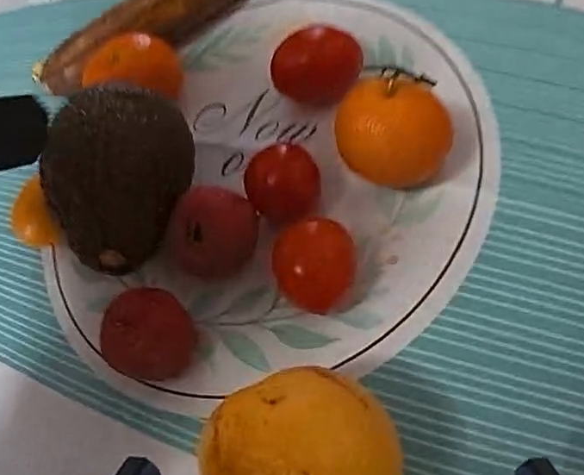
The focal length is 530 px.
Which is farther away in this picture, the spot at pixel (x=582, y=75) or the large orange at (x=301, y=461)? The spot at pixel (x=582, y=75) is further.
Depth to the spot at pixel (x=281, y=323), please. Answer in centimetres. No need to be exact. Looks like 18 cm.
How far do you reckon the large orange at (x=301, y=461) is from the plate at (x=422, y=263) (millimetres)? Straight line: 88 mm.
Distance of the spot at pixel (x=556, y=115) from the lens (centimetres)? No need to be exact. Around 18 cm.
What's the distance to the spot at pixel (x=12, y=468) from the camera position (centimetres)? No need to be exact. About 19 cm.
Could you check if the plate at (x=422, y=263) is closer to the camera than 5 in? No
